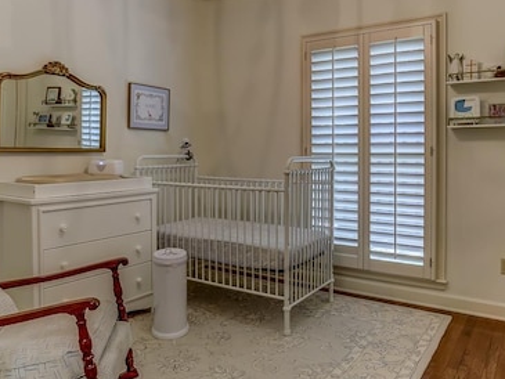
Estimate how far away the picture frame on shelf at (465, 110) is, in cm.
290.8
